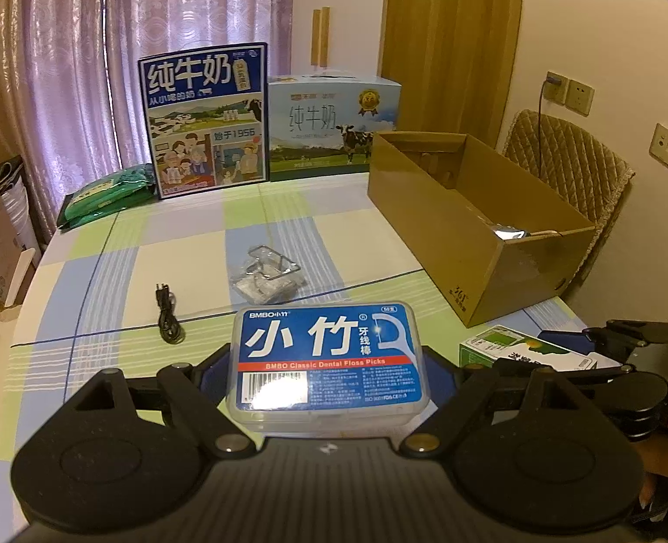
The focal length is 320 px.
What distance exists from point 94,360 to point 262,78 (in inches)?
19.60

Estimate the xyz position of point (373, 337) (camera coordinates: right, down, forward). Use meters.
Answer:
(0.016, 0.027, 0.131)

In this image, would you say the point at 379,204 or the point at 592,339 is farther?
the point at 379,204

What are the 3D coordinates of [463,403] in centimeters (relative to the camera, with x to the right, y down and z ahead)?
(3.3, 3.4, 7.4)

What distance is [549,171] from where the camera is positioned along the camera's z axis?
73.2 cm

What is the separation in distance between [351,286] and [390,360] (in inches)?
11.34

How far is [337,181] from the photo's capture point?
635mm

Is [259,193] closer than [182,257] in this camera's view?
No

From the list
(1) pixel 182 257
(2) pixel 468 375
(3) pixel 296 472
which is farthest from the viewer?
(1) pixel 182 257

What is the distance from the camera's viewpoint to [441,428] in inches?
2.55

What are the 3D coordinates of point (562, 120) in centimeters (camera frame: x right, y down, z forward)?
(62.9, -41.2, 65.5)

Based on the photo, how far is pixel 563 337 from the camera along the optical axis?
0.211 m

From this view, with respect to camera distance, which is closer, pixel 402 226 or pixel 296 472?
pixel 296 472

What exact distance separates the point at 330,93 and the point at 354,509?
2.019 ft

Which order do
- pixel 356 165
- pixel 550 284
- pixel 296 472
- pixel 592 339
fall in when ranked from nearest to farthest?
pixel 296 472, pixel 592 339, pixel 550 284, pixel 356 165

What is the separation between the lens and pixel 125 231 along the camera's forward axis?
469 millimetres

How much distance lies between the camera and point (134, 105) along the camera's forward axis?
3.545 feet

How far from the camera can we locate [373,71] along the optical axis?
689mm

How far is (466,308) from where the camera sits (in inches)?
14.17

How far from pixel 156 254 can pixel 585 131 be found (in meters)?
0.997

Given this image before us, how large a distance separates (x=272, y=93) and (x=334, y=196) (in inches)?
8.69

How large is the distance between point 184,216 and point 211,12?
1.117 metres

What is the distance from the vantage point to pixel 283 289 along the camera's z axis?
1.237ft
